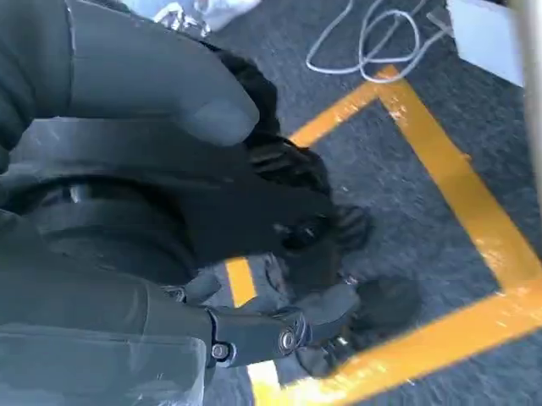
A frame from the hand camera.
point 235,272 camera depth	78.7 centimetres.
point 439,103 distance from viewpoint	69.6 centimetres.
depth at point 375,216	67.9 centimetres.
